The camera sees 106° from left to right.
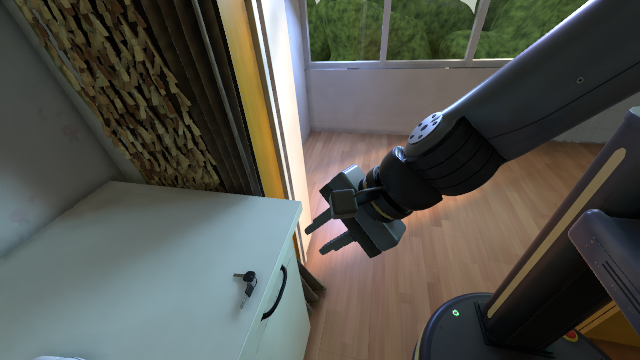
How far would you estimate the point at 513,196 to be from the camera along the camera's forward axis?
1616 mm

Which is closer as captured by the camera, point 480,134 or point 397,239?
point 480,134

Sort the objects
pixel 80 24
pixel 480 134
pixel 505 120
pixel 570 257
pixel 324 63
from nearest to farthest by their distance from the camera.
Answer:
1. pixel 505 120
2. pixel 480 134
3. pixel 80 24
4. pixel 570 257
5. pixel 324 63

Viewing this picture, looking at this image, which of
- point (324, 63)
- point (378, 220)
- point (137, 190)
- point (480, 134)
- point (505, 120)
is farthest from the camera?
point (324, 63)

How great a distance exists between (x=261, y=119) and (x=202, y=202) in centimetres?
27.9

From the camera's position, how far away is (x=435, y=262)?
1.275 meters

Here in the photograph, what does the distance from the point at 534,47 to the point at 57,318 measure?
0.728 metres

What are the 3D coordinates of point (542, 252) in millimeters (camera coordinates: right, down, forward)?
(514, 167, 564)

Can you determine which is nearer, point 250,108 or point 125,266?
point 125,266

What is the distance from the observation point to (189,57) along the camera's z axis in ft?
1.469

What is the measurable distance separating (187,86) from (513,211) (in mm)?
1828

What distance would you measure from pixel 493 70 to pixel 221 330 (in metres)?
2.363

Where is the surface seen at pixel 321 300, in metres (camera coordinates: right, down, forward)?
(0.007, 0.571, 1.157)

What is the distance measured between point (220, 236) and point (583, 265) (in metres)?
0.754

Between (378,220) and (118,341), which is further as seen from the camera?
(118,341)

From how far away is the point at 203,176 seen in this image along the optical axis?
632 millimetres

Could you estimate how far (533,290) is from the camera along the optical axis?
0.595 meters

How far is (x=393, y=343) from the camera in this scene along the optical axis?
1.001 m

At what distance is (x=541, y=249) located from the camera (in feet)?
1.864

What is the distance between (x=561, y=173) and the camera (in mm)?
1767

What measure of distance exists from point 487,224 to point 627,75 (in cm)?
156.1

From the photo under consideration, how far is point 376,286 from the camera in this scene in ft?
3.917

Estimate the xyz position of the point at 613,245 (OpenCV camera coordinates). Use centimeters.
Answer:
(45.7, 10.2, 38.1)
